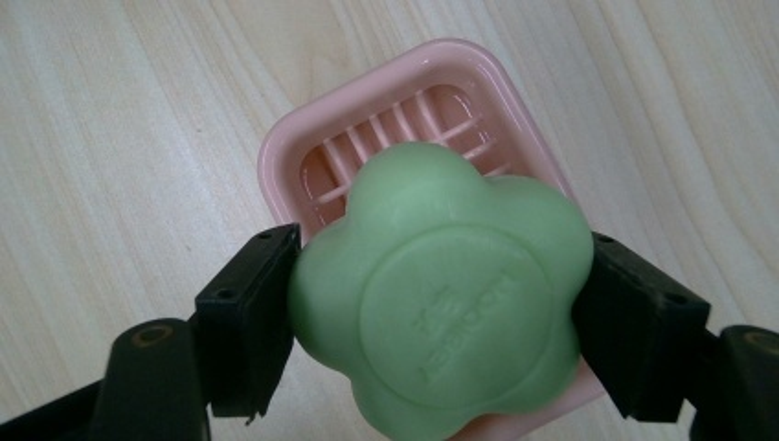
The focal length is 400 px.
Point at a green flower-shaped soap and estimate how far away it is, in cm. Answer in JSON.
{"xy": [440, 280], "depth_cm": 7.1}
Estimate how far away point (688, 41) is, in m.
0.154
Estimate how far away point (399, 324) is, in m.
0.073
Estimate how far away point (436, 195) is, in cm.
7.0
